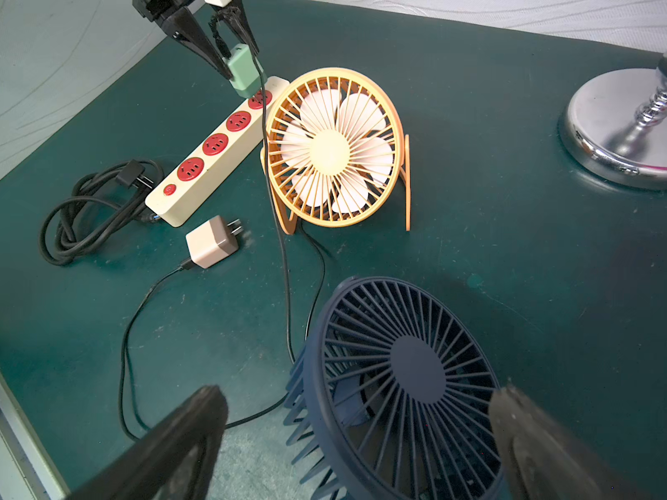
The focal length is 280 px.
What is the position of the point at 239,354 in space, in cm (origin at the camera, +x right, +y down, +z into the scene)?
(-9.3, 9.8, 29.0)

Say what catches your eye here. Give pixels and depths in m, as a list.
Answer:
- blue fan [402,380]: 0.157 m
- green plug [244,71]: 0.362 m

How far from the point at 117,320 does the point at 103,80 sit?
54.7cm

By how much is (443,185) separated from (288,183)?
18.2 cm

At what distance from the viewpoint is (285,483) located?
0.234 metres

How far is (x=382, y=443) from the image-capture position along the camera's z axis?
13.2cm

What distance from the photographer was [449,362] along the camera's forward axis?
18.7cm

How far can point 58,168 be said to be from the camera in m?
0.500

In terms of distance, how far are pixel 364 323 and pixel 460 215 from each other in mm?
194

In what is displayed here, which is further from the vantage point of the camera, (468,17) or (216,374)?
(468,17)

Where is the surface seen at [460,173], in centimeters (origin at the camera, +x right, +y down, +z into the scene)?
(15.4, -8.6, 32.9)

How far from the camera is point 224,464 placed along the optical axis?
0.823 ft

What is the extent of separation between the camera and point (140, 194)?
40.5 centimetres

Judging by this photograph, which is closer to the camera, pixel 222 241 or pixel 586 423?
pixel 586 423

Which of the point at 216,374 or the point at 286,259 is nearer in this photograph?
the point at 216,374

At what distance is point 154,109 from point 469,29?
0.565 m

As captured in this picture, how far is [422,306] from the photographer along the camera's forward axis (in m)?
0.204

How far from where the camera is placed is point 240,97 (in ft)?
1.610
